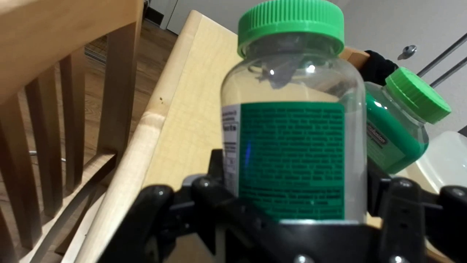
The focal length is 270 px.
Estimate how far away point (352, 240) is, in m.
0.088
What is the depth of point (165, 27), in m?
2.243
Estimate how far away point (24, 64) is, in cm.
19.7
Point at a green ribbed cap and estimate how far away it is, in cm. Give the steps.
Location: (278, 16)
Edge pixels: (238, 29), (344, 25)
Size in pixels = sqrt((344 - 238)^2 + (29 - 25)^2) = 106 px
Actual size: about 5.3 cm
Distance = focal length * actual size / size in pixels = 270 * 5.3 / 106 = 13.5 cm
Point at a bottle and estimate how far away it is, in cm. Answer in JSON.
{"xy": [294, 112], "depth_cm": 11.3}
